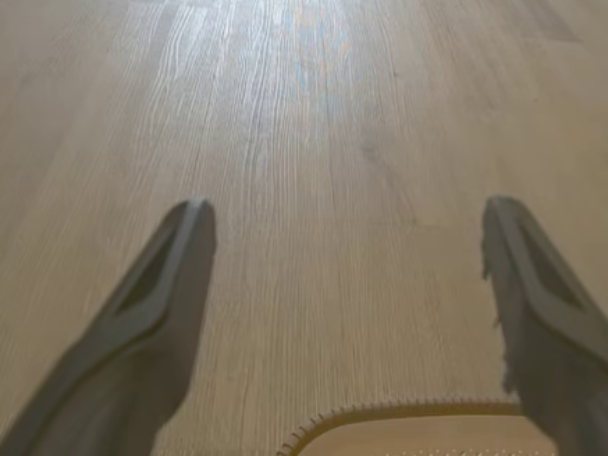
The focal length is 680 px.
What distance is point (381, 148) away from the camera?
3.193ft

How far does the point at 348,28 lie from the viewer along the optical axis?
1.253 metres

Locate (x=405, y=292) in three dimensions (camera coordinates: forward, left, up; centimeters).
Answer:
(76.9, -11.2, -7.1)

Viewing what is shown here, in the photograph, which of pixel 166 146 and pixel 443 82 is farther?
pixel 443 82

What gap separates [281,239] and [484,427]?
1.250 feet

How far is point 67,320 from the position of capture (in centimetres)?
71.6

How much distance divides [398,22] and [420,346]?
30.75 inches

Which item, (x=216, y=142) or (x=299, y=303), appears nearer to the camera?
(x=299, y=303)

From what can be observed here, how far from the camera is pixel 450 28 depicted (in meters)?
1.291

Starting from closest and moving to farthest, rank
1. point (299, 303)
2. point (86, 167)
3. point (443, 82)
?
point (299, 303)
point (86, 167)
point (443, 82)

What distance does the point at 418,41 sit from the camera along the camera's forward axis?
4.072 ft

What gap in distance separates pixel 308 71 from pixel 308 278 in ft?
1.524

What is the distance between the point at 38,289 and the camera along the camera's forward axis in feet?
2.441

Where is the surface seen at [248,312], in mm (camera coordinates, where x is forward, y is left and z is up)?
(736, 57, -86)

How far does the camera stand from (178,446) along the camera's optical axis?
0.621 m

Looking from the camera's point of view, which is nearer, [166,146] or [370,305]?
[370,305]

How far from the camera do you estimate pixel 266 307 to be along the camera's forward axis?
743 mm

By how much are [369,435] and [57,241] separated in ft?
1.522

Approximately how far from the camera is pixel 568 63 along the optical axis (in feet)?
4.001

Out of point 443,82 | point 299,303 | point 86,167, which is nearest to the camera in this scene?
point 299,303

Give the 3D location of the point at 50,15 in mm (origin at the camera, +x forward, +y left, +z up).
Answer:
(1202, 445, 373)

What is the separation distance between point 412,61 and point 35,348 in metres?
0.775

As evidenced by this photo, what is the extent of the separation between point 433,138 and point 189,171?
14.06 inches
